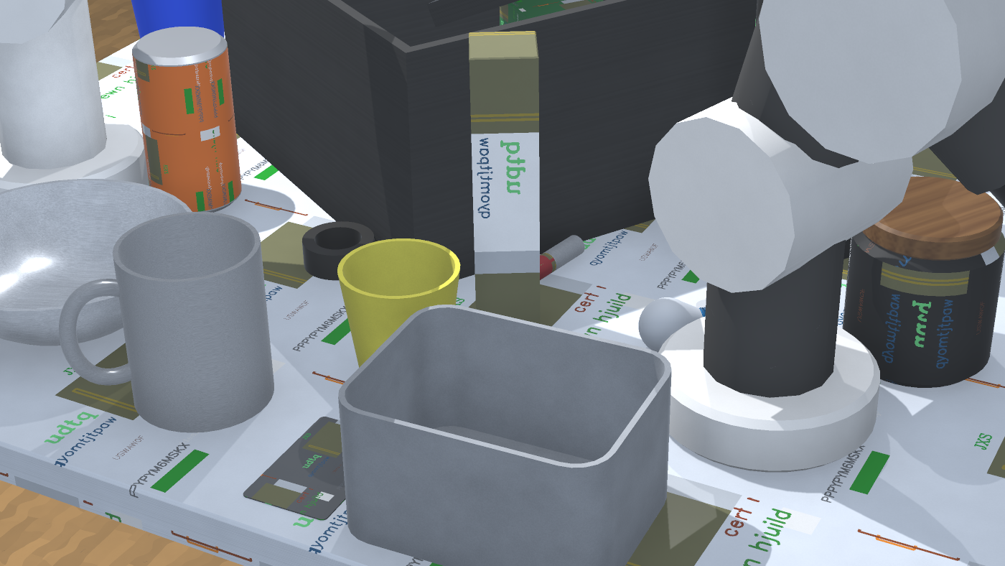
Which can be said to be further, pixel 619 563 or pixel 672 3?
pixel 672 3

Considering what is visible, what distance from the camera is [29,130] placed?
1.238m

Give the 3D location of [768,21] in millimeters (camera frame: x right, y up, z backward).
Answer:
(112, 110, -737)

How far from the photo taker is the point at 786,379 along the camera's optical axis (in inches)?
38.53

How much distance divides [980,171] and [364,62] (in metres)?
0.505

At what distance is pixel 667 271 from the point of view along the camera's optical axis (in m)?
1.181

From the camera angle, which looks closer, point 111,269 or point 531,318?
point 531,318

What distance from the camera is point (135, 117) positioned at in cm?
141.2

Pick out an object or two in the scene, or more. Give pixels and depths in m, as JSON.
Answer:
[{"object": "can", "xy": [188, 116], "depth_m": 1.219}, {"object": "battery", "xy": [560, 255], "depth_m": 1.178}]

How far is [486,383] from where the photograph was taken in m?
0.996

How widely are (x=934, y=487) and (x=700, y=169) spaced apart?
0.729 feet

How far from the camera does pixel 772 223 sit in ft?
2.954

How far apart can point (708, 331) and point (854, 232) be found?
0.101 metres

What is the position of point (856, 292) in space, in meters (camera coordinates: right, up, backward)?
(0.211, -0.006, -1.049)

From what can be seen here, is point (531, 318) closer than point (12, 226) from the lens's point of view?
Yes

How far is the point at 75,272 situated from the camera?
1181mm

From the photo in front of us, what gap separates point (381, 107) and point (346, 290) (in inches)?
6.59

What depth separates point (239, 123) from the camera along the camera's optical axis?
1370 millimetres
